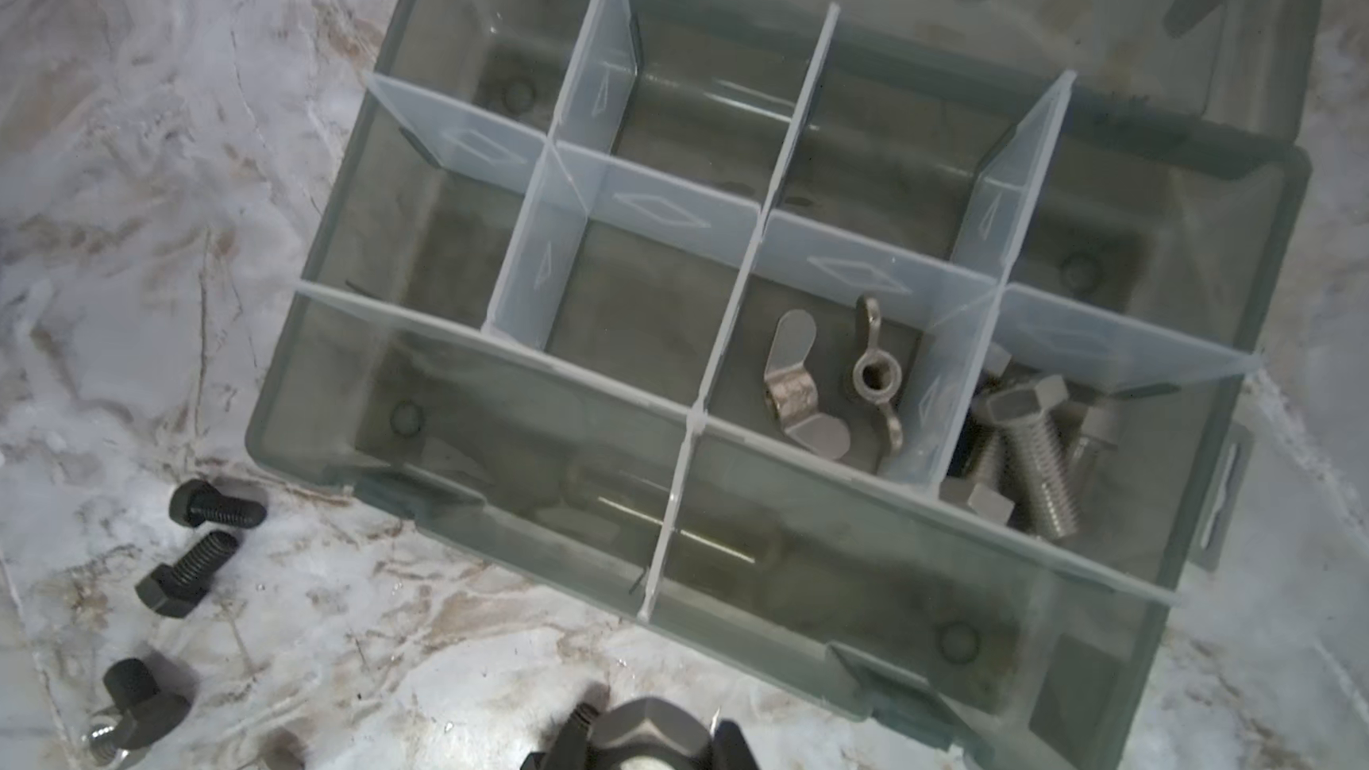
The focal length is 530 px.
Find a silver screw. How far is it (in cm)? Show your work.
Location: (1012, 408)
Edge pixels: (1019, 382), (1030, 520)
Apparent span = √((1030 − 1019)² + (520 − 382)²) = 138 px
Real span ≈ 4.5 cm
Distance = focal length × real span / apparent span = 530 × 4.5 / 138 = 17.3 cm
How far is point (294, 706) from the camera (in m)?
0.233
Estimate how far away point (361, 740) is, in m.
0.229
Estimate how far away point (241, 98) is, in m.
0.249
